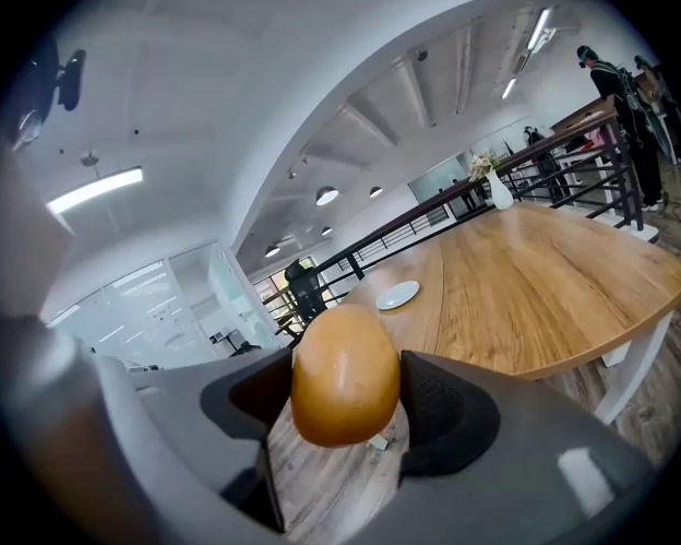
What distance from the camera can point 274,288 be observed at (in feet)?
19.933

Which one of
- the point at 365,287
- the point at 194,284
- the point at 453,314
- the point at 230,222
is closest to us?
the point at 453,314

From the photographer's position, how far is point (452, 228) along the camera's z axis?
869mm

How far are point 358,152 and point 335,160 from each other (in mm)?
891

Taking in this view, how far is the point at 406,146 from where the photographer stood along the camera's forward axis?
15.658 ft

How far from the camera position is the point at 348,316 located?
0.303 feet

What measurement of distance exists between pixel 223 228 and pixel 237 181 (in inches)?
42.71

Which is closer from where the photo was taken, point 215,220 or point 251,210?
point 251,210

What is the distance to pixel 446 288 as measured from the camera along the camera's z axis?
1.255 feet

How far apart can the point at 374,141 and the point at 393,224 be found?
16.572 ft

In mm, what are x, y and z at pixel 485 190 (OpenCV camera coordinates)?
(4475, -2546, 3752)

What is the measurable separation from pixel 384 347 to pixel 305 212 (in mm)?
6757

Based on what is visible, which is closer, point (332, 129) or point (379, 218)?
point (332, 129)

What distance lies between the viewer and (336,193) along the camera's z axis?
3.294 m

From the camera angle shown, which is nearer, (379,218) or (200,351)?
(200,351)

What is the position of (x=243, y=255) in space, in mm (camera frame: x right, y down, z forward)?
(-3467, -620, 5420)

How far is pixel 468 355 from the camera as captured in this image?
191 mm

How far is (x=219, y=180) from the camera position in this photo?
7.363 feet

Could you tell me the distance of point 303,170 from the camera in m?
4.229

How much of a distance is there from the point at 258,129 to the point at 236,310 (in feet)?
11.257

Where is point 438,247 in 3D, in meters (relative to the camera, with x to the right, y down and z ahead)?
(0.477, -0.123, 0.725)

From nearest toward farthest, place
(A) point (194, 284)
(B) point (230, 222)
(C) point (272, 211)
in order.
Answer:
(B) point (230, 222)
(A) point (194, 284)
(C) point (272, 211)

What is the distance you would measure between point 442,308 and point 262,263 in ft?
20.361
